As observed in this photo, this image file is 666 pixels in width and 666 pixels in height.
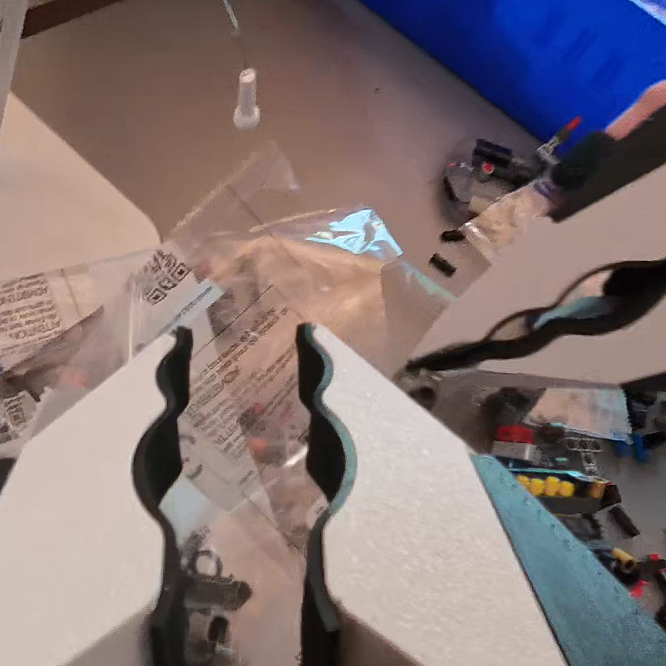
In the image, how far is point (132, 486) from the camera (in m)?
0.083

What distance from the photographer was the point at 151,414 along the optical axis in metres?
0.099

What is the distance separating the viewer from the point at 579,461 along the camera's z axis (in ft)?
1.094

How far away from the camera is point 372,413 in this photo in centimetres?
10.4

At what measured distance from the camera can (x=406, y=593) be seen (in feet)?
0.235

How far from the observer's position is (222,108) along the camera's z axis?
1.288 ft

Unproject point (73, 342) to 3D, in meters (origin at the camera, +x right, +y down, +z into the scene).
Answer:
(-0.111, 0.004, 0.245)

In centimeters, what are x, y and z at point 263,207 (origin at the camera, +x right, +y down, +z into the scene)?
(-4.3, -7.0, 35.6)

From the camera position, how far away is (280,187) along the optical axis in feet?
1.249

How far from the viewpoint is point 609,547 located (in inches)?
10.98

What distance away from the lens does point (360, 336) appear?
292 mm

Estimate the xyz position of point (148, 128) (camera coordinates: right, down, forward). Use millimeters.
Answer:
(-112, -119, 361)
